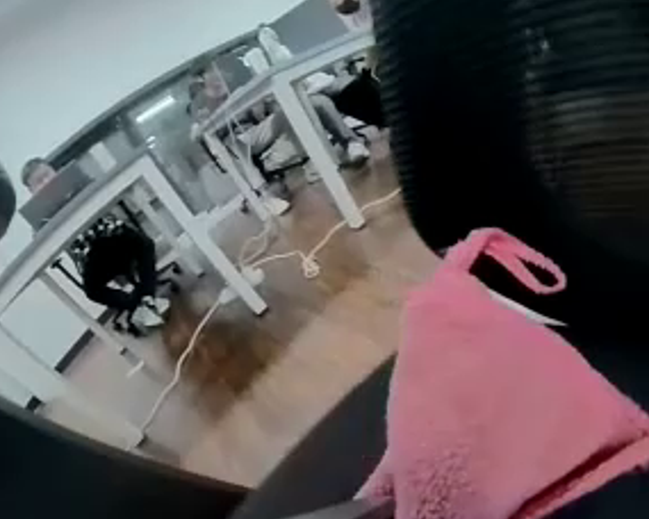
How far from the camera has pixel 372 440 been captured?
0.433ft

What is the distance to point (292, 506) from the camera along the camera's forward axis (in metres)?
0.122

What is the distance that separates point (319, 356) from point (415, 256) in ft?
1.556

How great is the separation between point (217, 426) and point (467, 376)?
1.111 metres

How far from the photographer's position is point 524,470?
6.9cm

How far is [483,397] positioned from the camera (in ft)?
0.262

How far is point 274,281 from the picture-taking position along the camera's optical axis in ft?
5.162

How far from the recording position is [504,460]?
0.071m

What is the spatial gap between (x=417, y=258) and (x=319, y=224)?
779mm

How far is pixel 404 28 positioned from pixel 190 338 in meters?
1.688

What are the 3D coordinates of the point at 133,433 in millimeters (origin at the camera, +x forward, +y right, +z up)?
(1153, -738, -583)

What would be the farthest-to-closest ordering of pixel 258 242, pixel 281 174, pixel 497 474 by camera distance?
pixel 281 174 > pixel 258 242 > pixel 497 474

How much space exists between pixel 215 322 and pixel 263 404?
693 mm

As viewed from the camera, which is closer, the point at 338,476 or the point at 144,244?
the point at 338,476

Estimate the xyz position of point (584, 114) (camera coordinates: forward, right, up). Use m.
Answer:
(0.081, 0.071, 0.047)

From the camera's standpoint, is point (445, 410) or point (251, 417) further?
point (251, 417)

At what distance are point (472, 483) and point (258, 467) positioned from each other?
0.889 m

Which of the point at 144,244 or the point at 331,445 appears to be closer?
the point at 331,445

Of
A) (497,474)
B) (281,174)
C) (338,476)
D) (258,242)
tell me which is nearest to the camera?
(497,474)

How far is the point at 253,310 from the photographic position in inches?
55.44

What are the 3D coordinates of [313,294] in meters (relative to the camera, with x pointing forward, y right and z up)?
(1.306, -0.044, -0.129)

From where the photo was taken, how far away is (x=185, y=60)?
277.5 centimetres

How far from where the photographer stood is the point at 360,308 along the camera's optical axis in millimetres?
1085
